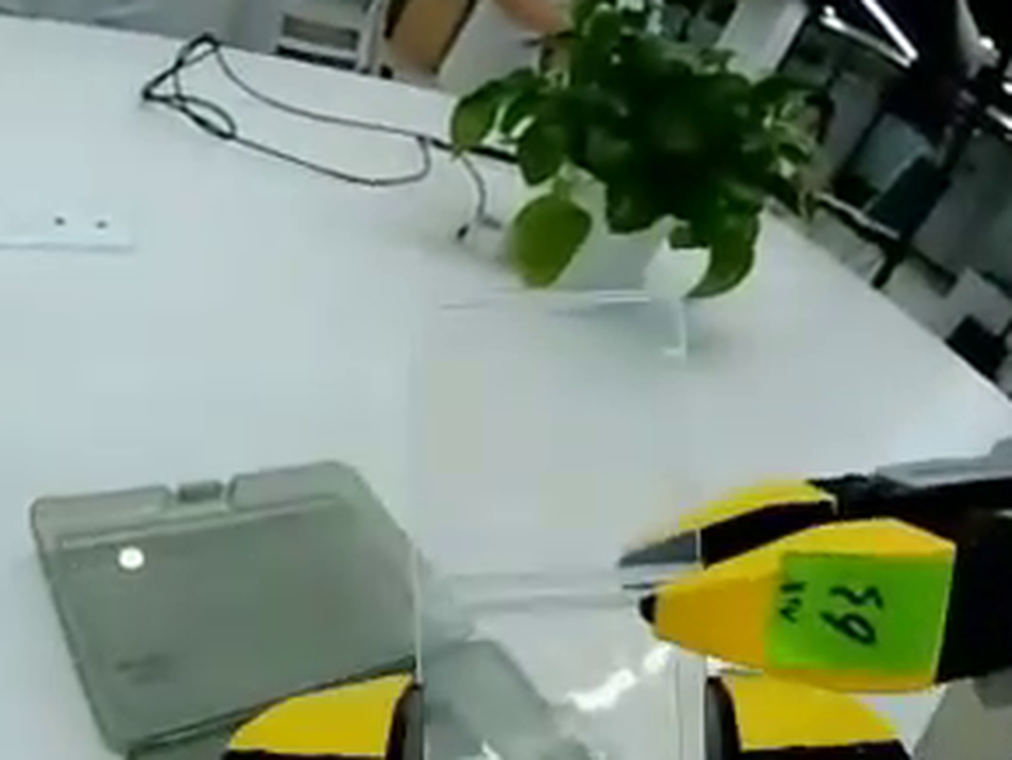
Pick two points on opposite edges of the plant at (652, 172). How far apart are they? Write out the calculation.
Real span: about 27.6 cm
Opposite edges: (525, 70), (750, 250)
Apparent span = sqrt((750 - 525)^2 + (250 - 70)^2) = 288 px
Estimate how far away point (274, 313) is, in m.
0.483
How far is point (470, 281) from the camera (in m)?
0.672
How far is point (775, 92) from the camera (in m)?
0.638
